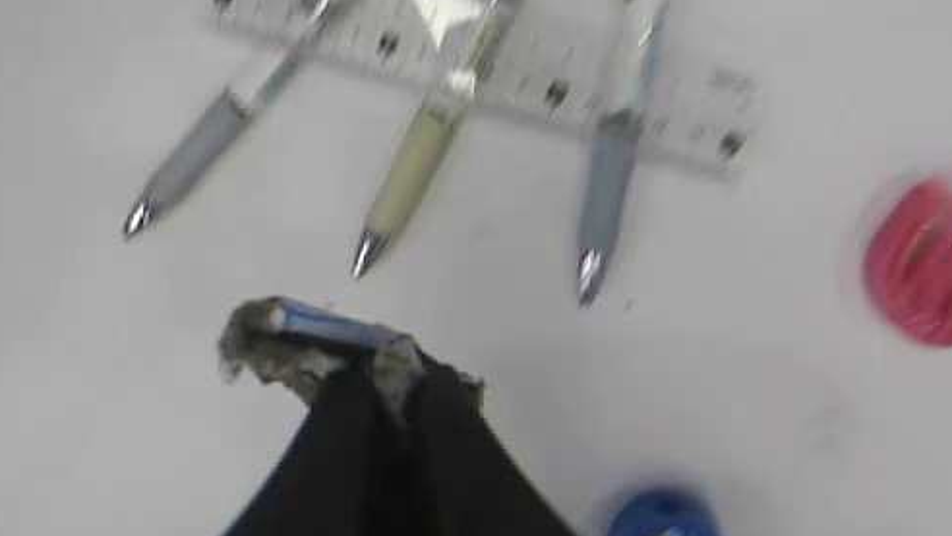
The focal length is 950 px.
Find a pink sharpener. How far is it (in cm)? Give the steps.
Location: (939, 260)
Endpoints: (936, 178), (936, 345)
Apparent size = 345 − 178 = 167 px
Actual size ≈ 4.5 cm
Depth = focal length × actual size / apparent size = 950 × 4.5 / 167 = 25.6 cm
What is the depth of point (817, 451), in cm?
28.8
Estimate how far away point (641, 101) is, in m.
0.27
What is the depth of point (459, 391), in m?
0.11
